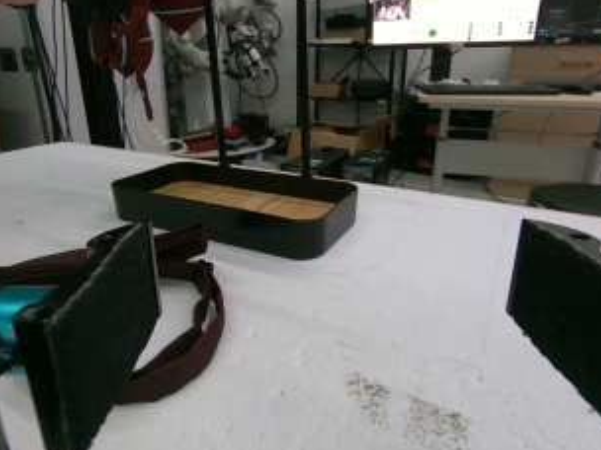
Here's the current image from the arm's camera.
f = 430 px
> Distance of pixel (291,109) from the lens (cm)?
about 337.8 cm
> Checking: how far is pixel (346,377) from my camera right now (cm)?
about 19.1 cm
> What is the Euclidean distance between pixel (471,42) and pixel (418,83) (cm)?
about 25.6 cm
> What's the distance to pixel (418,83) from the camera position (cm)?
about 157.8 cm
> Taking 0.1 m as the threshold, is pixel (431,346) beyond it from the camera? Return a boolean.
true
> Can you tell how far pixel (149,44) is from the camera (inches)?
about 14.4 in
